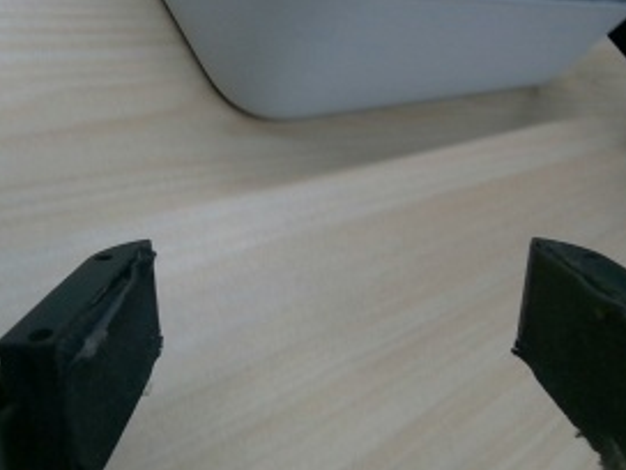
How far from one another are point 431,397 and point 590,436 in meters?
0.117

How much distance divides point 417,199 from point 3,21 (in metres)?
0.191

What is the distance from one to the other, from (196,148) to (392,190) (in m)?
0.097

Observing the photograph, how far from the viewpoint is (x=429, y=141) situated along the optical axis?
0.280 m

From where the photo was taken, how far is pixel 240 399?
0.509 feet

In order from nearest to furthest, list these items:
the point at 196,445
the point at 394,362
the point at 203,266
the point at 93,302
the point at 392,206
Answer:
the point at 93,302 < the point at 196,445 < the point at 203,266 < the point at 394,362 < the point at 392,206

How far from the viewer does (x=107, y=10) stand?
20.9cm

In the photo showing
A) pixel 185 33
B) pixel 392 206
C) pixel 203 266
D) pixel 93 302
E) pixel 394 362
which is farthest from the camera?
pixel 392 206

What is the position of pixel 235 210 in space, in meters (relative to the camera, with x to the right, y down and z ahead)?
(-0.030, -0.009, 0.191)

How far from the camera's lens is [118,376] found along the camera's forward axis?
0.079 m

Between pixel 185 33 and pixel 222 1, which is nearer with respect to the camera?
pixel 222 1

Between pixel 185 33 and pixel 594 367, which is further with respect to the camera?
pixel 185 33

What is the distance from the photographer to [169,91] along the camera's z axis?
204mm

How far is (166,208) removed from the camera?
0.176 metres

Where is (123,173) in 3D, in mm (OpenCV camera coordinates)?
(-67, -21, 174)

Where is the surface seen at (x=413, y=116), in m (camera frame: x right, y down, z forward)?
(0.057, -0.068, 0.286)

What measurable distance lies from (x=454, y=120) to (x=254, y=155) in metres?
0.152

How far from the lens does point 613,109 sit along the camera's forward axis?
46.0 centimetres

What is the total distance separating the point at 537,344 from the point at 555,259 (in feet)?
0.056

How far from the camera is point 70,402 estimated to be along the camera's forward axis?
2.50 inches

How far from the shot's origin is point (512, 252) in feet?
0.875

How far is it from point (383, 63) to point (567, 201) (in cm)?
18.1

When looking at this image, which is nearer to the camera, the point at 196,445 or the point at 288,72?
the point at 196,445
